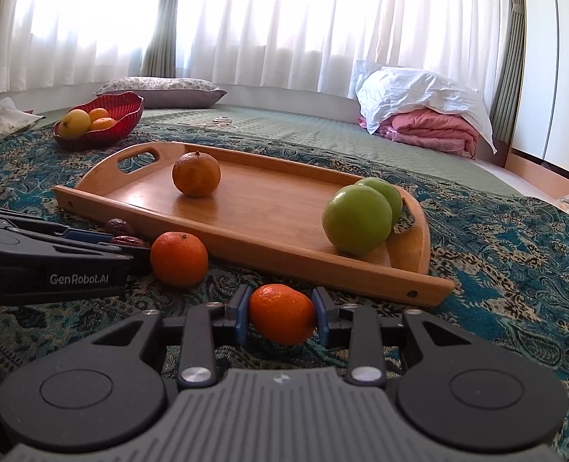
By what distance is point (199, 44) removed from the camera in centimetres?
155.2

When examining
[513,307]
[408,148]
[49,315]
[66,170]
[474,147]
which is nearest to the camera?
[49,315]

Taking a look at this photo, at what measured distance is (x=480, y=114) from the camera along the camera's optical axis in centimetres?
115.3

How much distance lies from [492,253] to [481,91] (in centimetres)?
167.3

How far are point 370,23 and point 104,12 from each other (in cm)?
151.3

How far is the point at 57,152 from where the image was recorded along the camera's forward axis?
43.5cm

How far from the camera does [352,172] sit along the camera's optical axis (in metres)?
0.52

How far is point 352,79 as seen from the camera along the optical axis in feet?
4.89

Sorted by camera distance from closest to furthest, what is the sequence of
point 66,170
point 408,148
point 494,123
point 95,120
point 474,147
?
1. point 66,170
2. point 95,120
3. point 408,148
4. point 474,147
5. point 494,123

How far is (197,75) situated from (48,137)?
1353 mm

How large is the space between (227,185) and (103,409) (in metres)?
0.32

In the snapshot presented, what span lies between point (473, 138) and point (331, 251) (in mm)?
1382

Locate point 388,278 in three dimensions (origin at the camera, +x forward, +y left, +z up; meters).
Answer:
(0.194, -0.072, -0.034)

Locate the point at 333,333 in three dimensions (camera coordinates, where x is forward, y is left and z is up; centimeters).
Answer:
(9.7, -1.7, -3.6)

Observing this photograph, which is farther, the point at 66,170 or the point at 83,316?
the point at 66,170

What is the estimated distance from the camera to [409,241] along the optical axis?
246 millimetres

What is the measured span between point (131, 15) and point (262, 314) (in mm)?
1950

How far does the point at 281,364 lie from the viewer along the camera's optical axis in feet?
0.46

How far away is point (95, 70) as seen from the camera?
114.6 cm

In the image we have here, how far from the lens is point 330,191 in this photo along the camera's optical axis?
38.6 cm

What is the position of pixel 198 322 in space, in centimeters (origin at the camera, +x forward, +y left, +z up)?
(8.4, 2.6, -2.8)

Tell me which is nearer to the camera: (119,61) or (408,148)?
(408,148)

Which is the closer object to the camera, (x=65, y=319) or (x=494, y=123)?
(x=65, y=319)
